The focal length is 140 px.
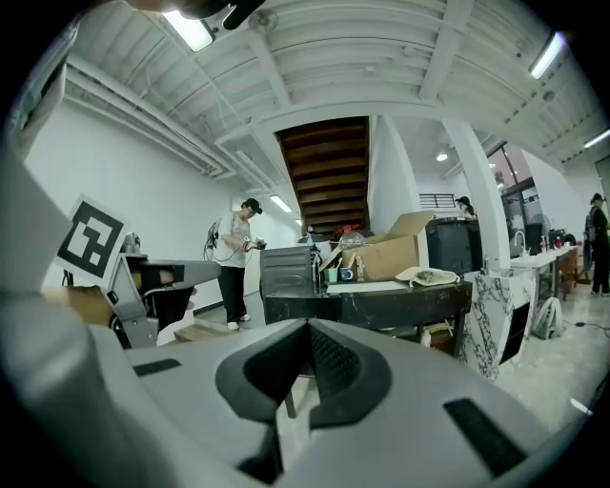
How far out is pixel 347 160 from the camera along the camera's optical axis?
198.9 centimetres

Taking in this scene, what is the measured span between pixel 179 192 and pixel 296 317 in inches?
90.36

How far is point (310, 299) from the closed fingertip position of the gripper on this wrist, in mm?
523

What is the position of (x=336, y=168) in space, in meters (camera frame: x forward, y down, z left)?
(2.038, -1.233, -0.443)

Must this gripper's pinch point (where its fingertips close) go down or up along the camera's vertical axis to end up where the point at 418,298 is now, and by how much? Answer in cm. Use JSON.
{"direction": "down", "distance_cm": 16.3}

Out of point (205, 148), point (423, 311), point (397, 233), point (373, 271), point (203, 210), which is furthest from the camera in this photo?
point (203, 210)

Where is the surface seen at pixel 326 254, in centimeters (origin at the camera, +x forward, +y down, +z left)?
(197.7, 8.6, -25.2)

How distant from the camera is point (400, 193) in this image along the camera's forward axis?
1.354 m

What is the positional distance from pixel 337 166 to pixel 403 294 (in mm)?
2085

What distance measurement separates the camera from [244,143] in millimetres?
1767

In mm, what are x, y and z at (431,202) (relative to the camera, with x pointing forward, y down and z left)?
(5168, -2049, -5545)

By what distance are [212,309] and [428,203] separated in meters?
8.277

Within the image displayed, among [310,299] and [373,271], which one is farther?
[373,271]

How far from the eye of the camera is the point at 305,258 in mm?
1255

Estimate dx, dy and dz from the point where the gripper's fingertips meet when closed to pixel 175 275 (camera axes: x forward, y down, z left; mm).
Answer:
(12, -23, 133)

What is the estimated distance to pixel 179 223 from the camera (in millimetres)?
1583

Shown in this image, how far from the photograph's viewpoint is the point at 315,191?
2492mm

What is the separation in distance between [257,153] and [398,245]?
2457 millimetres

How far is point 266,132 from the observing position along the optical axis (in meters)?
1.508

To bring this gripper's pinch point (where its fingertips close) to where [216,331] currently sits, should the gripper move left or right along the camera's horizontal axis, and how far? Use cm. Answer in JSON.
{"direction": "left", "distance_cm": 105.6}

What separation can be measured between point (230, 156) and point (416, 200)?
7.892ft

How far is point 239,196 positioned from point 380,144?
111.14 inches

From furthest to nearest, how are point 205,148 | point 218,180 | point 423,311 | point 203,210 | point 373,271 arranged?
point 218,180 → point 203,210 → point 205,148 → point 373,271 → point 423,311

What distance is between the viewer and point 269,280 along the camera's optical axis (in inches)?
51.51

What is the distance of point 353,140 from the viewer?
69.00 inches

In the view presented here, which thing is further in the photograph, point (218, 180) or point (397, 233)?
point (218, 180)

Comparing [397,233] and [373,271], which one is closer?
[373,271]
